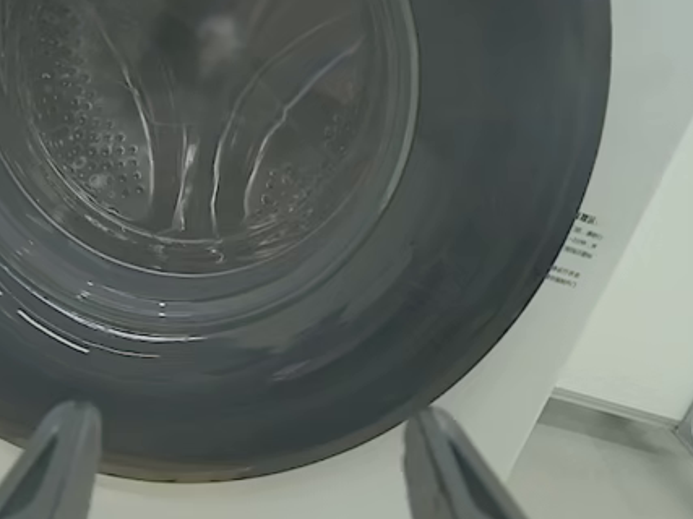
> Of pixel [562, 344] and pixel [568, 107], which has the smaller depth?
Pixel [568, 107].
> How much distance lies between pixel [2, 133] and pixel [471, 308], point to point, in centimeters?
33.0 cm.
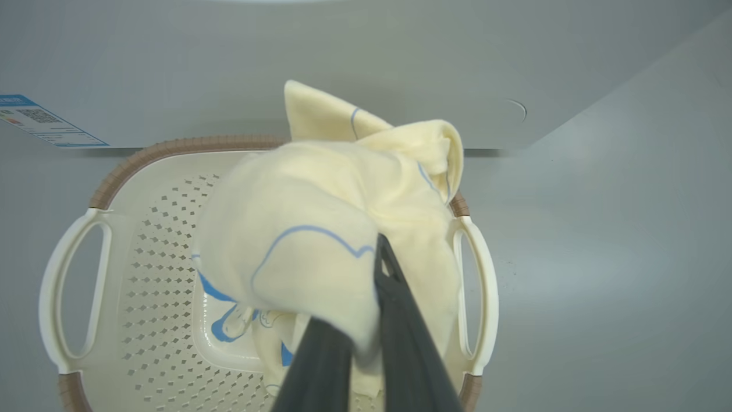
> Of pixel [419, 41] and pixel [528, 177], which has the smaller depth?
Pixel [419, 41].
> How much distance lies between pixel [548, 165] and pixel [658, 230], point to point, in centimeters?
23.3 cm.
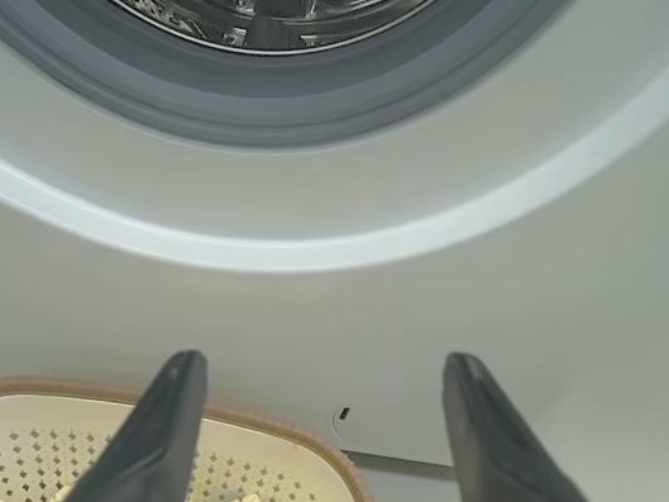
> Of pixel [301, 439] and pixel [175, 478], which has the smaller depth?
Pixel [175, 478].
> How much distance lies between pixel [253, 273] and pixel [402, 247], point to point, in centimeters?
9.6 cm.
